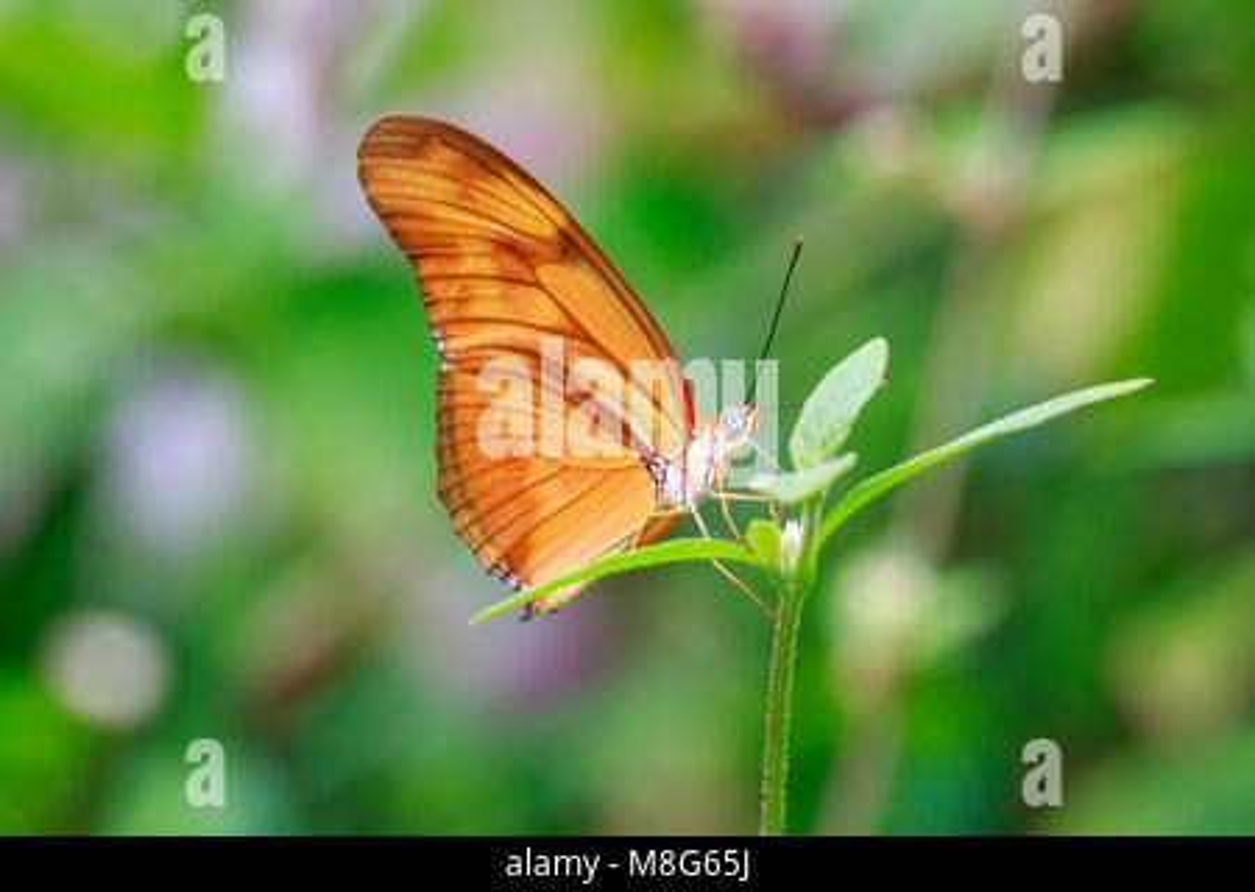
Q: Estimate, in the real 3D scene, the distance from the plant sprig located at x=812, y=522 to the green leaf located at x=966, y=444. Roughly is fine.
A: 17 millimeters
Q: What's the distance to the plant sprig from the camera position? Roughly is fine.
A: 176 millimeters
